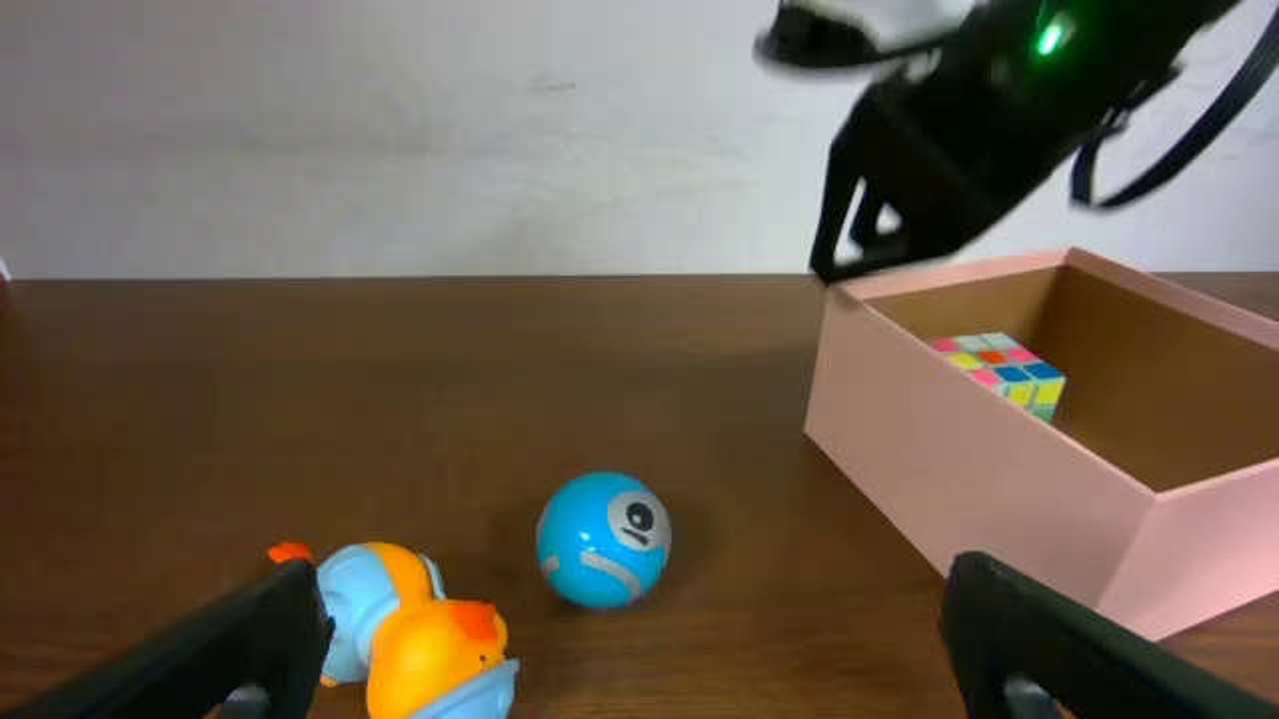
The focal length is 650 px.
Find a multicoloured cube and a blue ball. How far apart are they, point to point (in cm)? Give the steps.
Multicoloured cube: at (988, 356), depth ≈ 37.7 cm
Blue ball: at (602, 526), depth ≈ 26.0 cm
Difference in the image plane ≈ 22.9 cm
Depth difference = 37.7 − 26.0 = 11.7 cm
Distance = √(difference in the image plane² + depth difference²) = √(22.9² + 11.7²) = 25.7 cm
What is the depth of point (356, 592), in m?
0.236
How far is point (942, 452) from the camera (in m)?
0.301
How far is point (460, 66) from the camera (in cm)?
52.3
